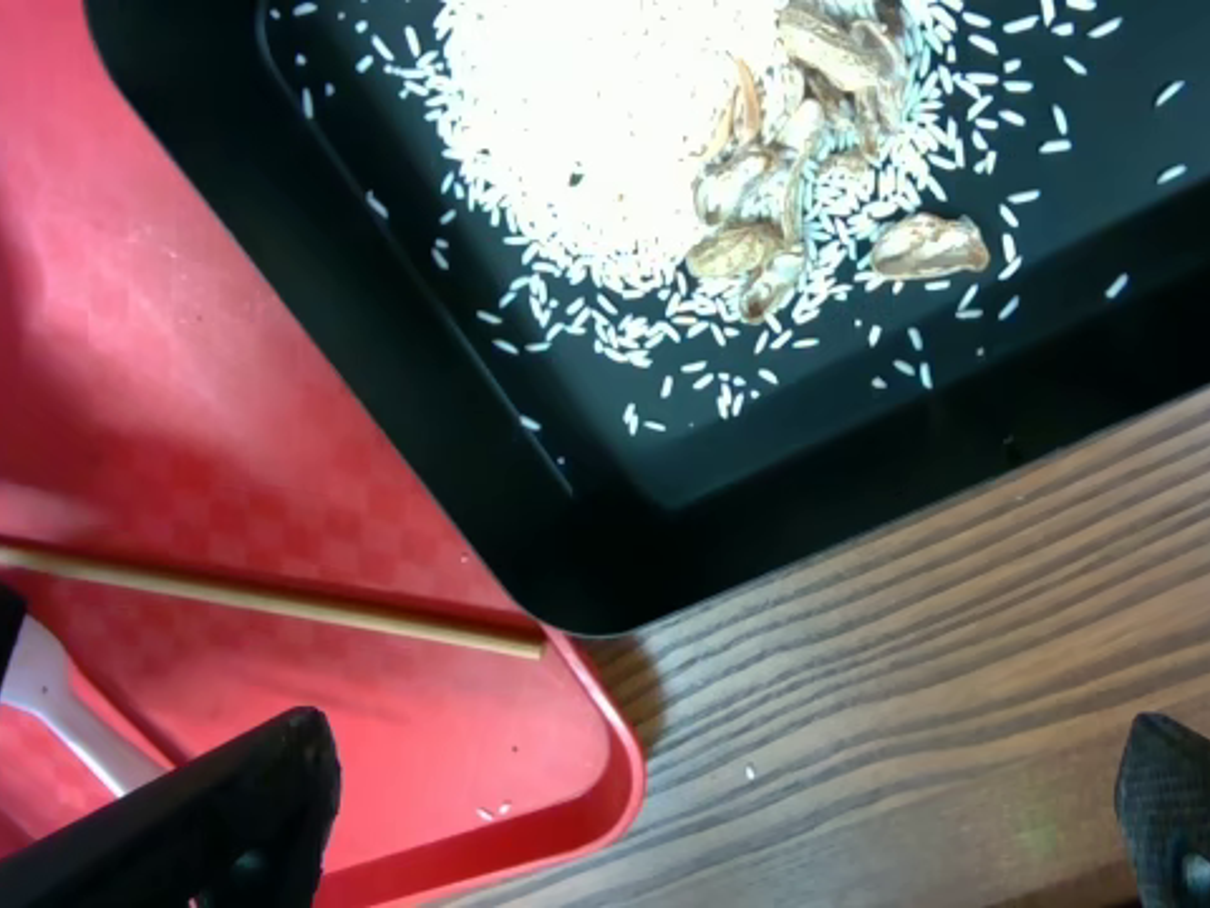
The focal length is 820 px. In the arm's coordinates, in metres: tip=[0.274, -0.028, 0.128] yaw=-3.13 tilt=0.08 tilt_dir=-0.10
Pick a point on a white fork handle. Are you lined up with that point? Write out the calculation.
White fork handle: at (119, 765)
Spot straight below the gripper: (771, 376)
Gap right in the image ≈ -0.251 m
Gap up in the image ≈ -0.171 m
Image right, in the arm's axes = (cos(yaw), sin(yaw)) = (cos(-3.13), sin(-3.13)) = (-1.000, -0.012)
Image up, in the arm's axes = (-sin(yaw), cos(yaw)) = (0.012, -1.000)
Move = gap right × image right + gap up × image up = -0.251 × (-1.000, -0.012) + (-0.171) × (0.012, -1.000) = (0.249, 0.174) m
Goal = tip + move = (0.274, -0.028) + (0.249, 0.174) = (0.523, 0.146) m
Distance to move = √(0.249² + 0.174²) = 0.304 m
Lined up (within 0.02 m)? 0.304 ≥ 0.02, so no
